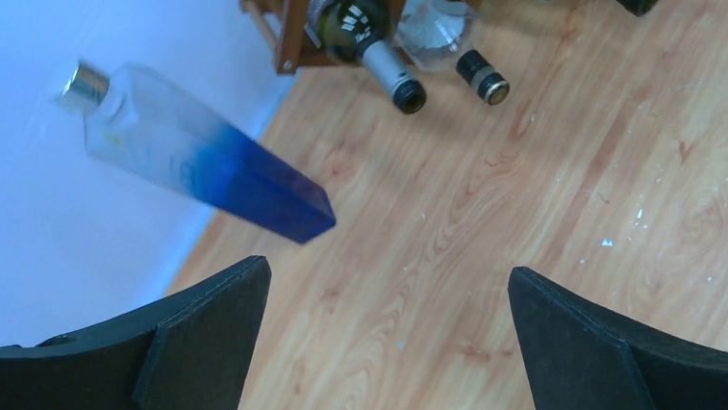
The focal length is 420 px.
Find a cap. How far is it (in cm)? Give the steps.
Pixel: (81, 81)
Endpoints: (67, 109), (92, 65)
Span in the image = √((92 - 67)² + (109 - 65)²) = 51 px
True span ≈ 3.3 cm
Depth = focal length × true span / span in the image = 420 × 3.3 / 51 = 27.2 cm
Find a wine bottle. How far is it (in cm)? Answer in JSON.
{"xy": [350, 27], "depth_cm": 37.5}
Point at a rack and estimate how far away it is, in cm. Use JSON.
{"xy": [296, 52], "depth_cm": 40.2}
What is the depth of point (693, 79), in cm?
41.3
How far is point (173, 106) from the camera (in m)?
0.319
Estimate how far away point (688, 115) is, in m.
0.406
